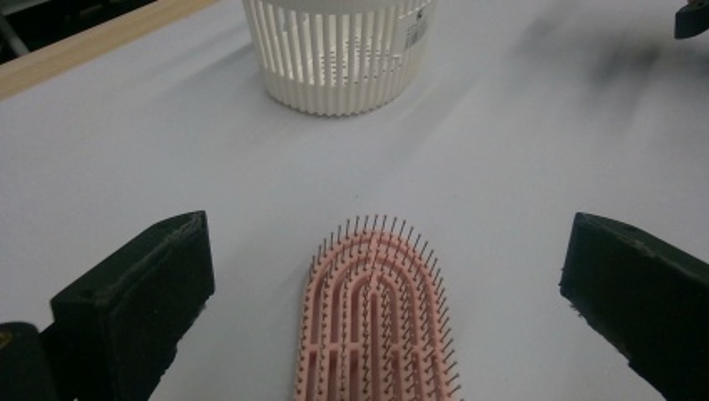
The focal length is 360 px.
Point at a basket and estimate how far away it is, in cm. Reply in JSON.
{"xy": [340, 47], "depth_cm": 23.3}
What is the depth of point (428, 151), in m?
0.267
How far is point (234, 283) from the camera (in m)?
0.199
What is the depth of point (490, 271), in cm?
21.0
